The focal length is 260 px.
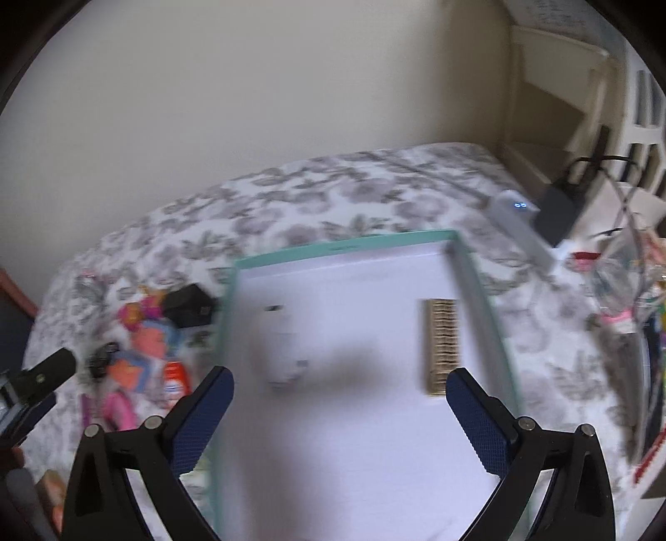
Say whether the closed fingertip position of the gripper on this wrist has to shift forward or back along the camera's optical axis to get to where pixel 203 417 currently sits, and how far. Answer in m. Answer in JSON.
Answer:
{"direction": "back", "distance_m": 0.055}

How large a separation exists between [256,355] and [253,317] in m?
0.07

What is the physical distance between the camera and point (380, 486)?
0.479 feet

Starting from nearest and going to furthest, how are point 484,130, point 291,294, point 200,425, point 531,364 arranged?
point 200,425 → point 531,364 → point 291,294 → point 484,130

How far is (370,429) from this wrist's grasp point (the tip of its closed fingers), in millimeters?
81

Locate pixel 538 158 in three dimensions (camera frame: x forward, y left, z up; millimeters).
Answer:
(341, -403, 271)

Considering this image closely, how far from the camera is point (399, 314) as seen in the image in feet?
0.72

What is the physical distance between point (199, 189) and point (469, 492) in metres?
0.59

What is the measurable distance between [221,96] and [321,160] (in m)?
0.22

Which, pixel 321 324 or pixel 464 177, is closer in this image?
pixel 321 324

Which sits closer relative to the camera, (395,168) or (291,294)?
(291,294)

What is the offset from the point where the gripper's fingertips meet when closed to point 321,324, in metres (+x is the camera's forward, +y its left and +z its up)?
(0.098, 0.015, 0.009)

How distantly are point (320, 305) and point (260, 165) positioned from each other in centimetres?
32.7

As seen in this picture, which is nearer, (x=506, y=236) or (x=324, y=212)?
(x=506, y=236)

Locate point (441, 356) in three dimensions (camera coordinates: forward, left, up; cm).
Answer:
(17.9, -7.9, -4.8)

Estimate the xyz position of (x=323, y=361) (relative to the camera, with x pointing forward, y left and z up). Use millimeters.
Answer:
(208, 12, -56)

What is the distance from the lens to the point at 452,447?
153 millimetres

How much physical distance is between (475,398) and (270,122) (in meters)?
0.46

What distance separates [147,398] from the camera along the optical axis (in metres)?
0.21

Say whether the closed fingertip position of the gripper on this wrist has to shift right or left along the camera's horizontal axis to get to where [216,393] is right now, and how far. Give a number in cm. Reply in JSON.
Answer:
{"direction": "left", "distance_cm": 4.8}

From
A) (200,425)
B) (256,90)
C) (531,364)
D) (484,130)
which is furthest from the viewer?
(484,130)

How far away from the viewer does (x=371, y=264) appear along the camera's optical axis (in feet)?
0.84

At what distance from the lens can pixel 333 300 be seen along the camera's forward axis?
239mm

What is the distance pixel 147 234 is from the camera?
38.3 cm

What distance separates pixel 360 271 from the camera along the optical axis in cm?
25.2

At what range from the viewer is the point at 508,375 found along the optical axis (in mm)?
156

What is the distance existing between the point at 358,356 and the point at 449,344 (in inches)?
2.93
